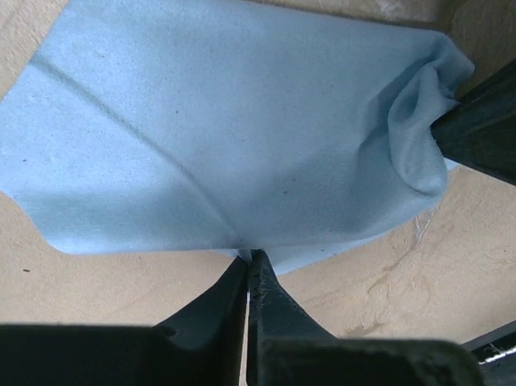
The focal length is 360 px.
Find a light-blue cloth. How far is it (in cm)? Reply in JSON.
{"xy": [176, 118], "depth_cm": 9.9}
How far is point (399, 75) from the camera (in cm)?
9.3
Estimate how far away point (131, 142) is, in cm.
10.3
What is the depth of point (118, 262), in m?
0.143
